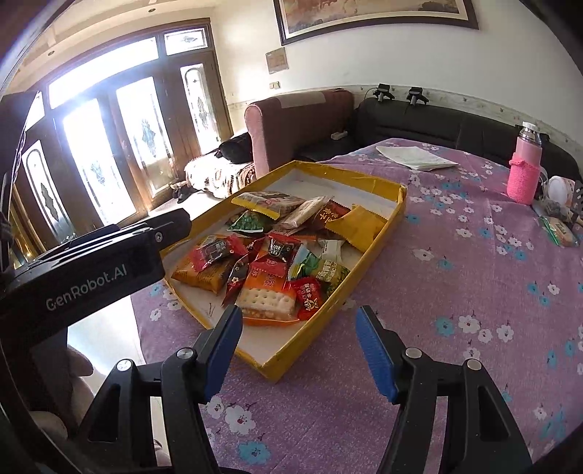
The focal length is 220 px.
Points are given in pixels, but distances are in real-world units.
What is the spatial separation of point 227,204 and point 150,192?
2.900 metres

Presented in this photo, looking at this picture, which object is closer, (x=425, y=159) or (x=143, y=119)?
(x=425, y=159)

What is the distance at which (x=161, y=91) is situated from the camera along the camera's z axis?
1.964m

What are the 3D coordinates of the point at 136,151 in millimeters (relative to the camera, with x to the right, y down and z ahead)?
(-2073, -1280, 2127)

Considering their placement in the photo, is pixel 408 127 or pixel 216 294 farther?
pixel 408 127

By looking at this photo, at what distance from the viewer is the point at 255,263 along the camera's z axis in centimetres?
23.0

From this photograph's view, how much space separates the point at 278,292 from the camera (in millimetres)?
212

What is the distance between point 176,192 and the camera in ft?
8.623

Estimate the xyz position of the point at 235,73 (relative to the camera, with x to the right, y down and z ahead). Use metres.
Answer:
(-0.863, -2.458, 2.300)

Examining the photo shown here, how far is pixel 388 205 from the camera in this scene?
33.3cm

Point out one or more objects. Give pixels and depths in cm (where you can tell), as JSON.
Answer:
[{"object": "folded white paper", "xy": [415, 156], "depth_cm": 51.8}, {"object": "pink-sleeved bottle", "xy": [524, 171]}, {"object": "purple flowered cloth", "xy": [456, 262], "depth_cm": 23.2}, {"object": "shallow yellow box", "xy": [392, 210]}]

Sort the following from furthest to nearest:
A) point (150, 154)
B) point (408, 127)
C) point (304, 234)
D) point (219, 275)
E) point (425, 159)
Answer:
point (150, 154) → point (408, 127) → point (425, 159) → point (304, 234) → point (219, 275)

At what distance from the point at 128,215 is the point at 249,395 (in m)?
3.141

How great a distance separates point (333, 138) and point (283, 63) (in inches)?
51.39

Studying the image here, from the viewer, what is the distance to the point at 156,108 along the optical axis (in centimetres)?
204.7

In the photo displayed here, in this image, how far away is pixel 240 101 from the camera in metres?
2.593

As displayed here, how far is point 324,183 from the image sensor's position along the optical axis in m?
0.396

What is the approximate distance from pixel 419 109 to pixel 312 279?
1605 millimetres
